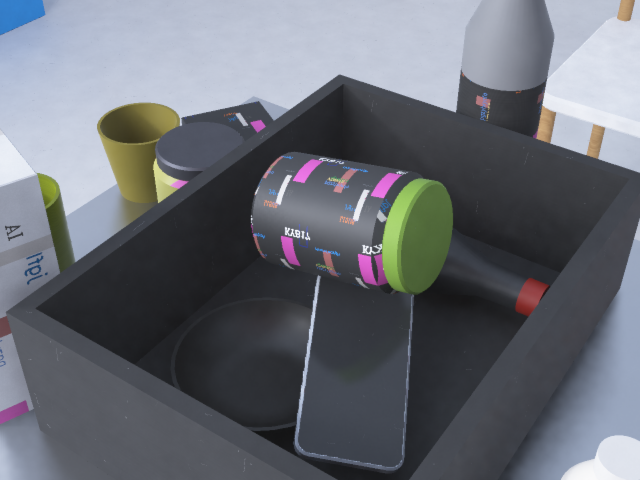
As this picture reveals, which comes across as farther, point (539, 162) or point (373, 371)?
point (539, 162)

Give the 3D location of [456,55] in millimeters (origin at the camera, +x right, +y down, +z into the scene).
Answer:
(418, -564, 2755)

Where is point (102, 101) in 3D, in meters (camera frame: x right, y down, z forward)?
(-0.611, -0.389, 2.529)

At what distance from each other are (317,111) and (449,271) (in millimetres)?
194

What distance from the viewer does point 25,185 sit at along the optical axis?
57.9 cm

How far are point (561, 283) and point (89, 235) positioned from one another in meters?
0.451

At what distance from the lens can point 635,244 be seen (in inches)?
33.28

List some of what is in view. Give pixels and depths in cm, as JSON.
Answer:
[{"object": "phone", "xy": [356, 378], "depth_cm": 65.1}, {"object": "cup", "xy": [137, 156], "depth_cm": 84.8}]

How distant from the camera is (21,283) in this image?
2.026 ft

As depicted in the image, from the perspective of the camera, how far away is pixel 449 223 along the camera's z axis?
66.5 centimetres

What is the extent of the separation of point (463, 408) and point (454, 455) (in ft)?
0.117

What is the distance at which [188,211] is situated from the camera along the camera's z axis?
27.76 inches

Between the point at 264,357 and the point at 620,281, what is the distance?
0.318 metres

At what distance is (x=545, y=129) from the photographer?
1681 mm

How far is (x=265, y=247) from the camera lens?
0.674m

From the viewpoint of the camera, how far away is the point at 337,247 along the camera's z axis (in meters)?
0.631

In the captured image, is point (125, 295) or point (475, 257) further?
point (475, 257)

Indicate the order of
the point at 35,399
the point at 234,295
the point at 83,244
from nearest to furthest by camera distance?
1. the point at 35,399
2. the point at 234,295
3. the point at 83,244
